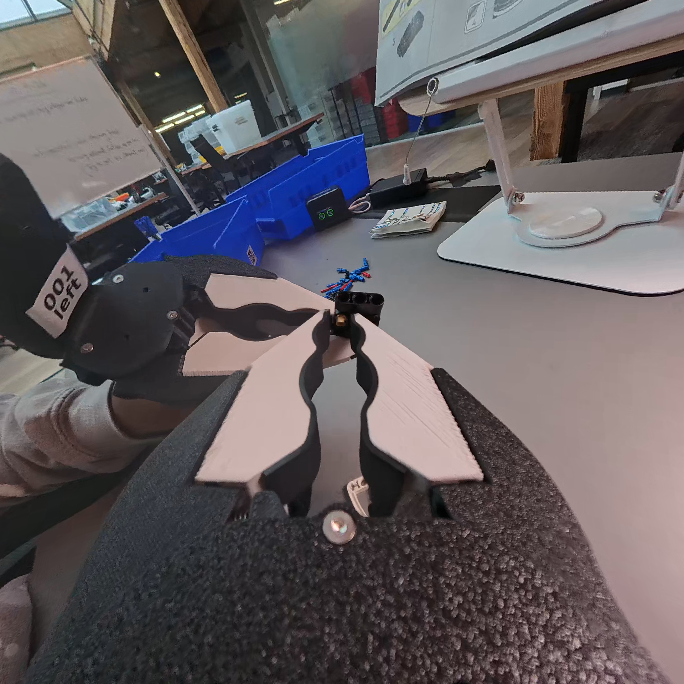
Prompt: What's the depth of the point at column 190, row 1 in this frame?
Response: In camera coordinates, the point at column 190, row 1 has a depth of 472 centimetres.

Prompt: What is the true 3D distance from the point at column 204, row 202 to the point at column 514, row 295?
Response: Taking depth into account, the point at column 204, row 202 and the point at column 514, row 295 are 490 centimetres apart.

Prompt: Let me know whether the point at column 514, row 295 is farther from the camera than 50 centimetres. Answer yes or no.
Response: no

